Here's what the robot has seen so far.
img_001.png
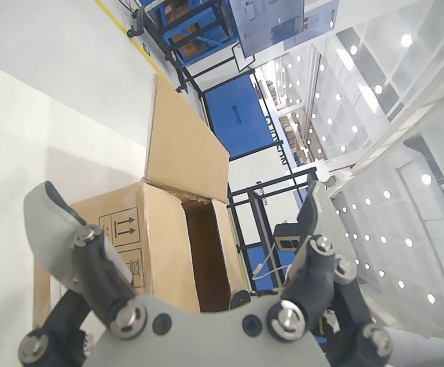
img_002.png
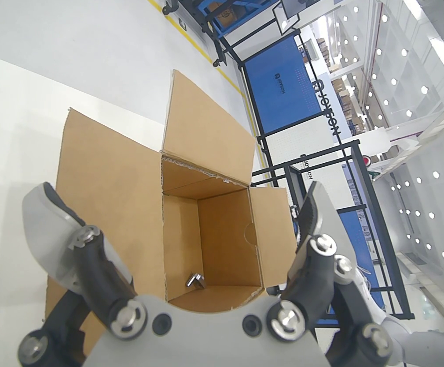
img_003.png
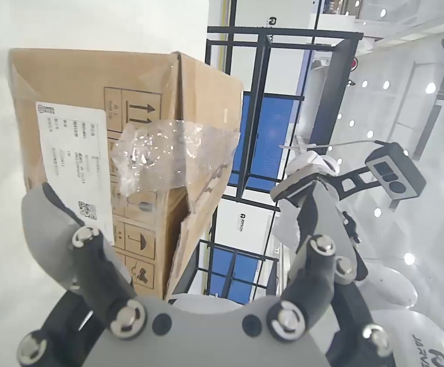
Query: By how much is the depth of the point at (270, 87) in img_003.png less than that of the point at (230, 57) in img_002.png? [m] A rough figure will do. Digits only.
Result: 0.6
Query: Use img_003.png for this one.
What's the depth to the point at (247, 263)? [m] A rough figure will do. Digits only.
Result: 3.5
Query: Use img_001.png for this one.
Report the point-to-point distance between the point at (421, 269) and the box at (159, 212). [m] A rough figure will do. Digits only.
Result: 6.7
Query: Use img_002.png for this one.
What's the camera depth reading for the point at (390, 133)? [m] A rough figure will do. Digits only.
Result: 4.0
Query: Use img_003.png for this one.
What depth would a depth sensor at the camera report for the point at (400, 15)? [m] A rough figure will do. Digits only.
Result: 3.4
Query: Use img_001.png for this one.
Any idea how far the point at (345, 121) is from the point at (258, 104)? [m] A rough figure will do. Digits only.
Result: 3.1
